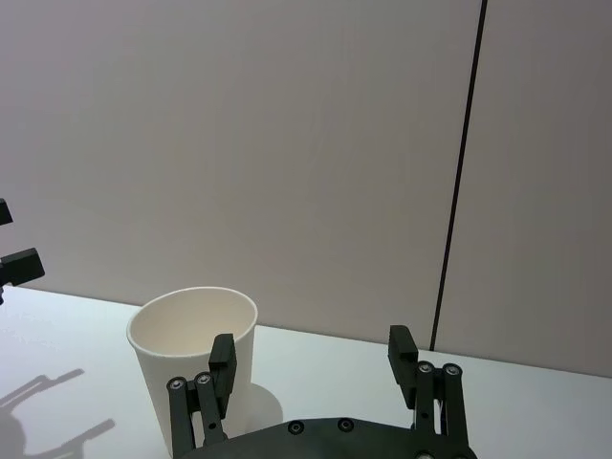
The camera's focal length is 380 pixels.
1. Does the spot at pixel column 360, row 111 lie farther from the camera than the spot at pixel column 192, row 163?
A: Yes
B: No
B
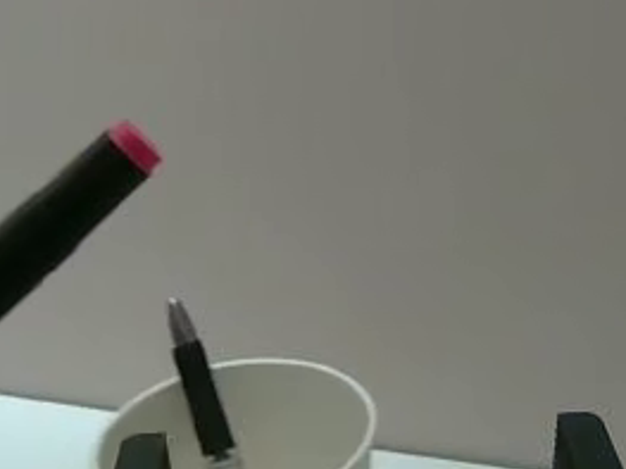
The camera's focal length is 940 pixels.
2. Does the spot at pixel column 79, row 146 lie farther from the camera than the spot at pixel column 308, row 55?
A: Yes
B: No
A
